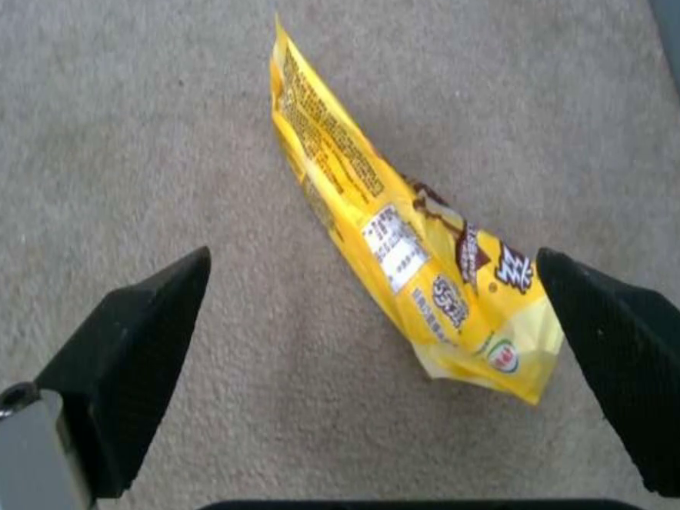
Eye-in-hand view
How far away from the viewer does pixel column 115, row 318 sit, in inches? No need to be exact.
3 inches, roughly.

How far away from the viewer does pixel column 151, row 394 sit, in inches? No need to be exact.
3 inches, roughly.

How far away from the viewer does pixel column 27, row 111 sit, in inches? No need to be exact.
8 inches, roughly.

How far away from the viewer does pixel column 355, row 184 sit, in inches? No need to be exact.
8 inches, roughly.

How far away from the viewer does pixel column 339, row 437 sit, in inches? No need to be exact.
7 inches, roughly.

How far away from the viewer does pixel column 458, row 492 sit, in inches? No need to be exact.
7 inches, roughly.

